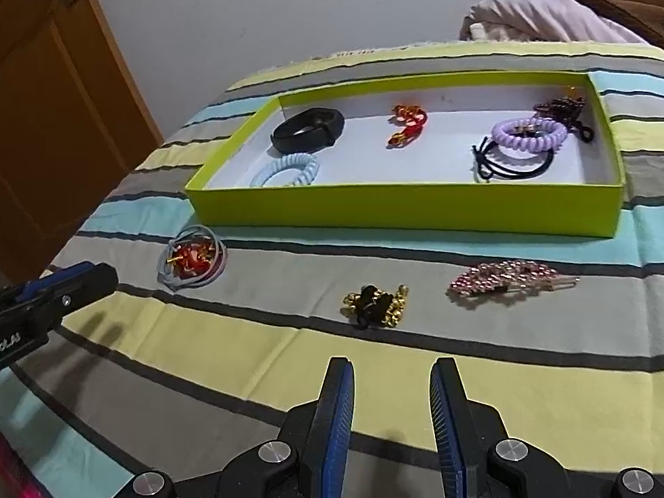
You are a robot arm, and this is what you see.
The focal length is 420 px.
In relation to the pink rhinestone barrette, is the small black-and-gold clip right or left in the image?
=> left
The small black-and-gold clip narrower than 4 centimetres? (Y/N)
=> Y
